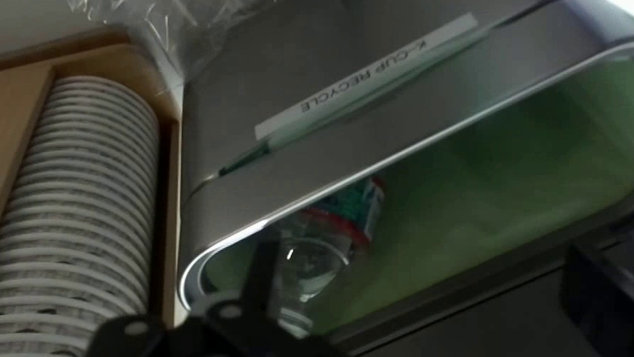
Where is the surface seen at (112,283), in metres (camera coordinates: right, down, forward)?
(-0.097, 0.050, 0.246)

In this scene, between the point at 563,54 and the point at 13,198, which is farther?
the point at 13,198

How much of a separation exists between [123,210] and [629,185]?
0.265m

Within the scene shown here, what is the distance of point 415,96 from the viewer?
0.229 m

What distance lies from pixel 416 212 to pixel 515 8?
0.419 ft

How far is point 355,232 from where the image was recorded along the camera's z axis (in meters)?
0.282

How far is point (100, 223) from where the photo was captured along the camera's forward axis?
26.8 cm

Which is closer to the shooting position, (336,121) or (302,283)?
(336,121)

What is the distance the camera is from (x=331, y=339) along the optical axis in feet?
0.965

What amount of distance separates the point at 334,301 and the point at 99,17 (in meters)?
0.247

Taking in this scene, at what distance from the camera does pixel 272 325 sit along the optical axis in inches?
4.22

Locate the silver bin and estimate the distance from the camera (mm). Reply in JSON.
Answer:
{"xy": [433, 114], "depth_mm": 217}

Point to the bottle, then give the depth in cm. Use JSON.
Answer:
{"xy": [326, 254], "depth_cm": 28.0}

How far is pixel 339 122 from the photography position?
0.795 feet

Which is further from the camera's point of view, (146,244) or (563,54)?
(146,244)

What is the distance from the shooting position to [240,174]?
0.253m

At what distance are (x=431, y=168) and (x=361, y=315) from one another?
0.103 metres

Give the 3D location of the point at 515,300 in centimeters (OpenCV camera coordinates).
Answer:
(10.3, 6.3, 26.8)

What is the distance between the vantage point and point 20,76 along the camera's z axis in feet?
1.129

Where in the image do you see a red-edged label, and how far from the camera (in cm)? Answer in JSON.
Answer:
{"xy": [354, 204], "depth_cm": 28.4}
